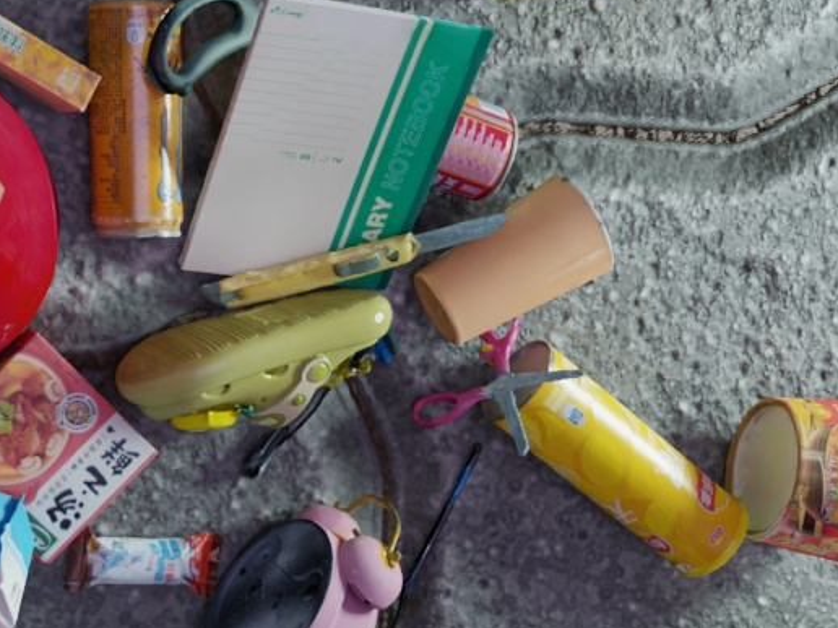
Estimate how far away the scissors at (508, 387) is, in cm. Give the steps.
Edge pixels: (517, 319), (427, 428)
Actual size parallel to the image plane ≈ 9.8 cm
Apparent size = √((517 - 427)² + (428 - 319)²) = 141 px
Focal length ≈ 1490 px
Distance from the camera = focal length × actual size / apparent size = 1490 × 9.8 / 141 = 103.6 cm
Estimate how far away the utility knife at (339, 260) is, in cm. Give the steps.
Edge pixels: (205, 299), (501, 226)
Actual size parallel to the image plane ≈ 20.4 cm
Apparent size = √((501 - 205)² + (299 - 226)²) = 305 px
Distance from the camera = focal length × actual size / apparent size = 1490 × 20.4 / 305 = 99.7 cm
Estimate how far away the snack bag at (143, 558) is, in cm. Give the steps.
Edge pixels: (68, 557), (218, 564)
Actual size parallel to the image plane ≈ 10.1 cm
Apparent size = √((218 - 68)² + (564 - 557)²) = 150 px
Distance from the camera = focal length × actual size / apparent size = 1490 × 10.1 / 150 = 100.3 cm
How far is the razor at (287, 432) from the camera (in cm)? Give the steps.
Edge pixels: (240, 473), (395, 339)
Actual size parallel to the image plane ≈ 14.1 cm
Apparent size = √((395 - 240)² + (473 - 339)²) = 205 px
Distance from the camera = focal length × actual size / apparent size = 1490 × 14.1 / 205 = 102.5 cm
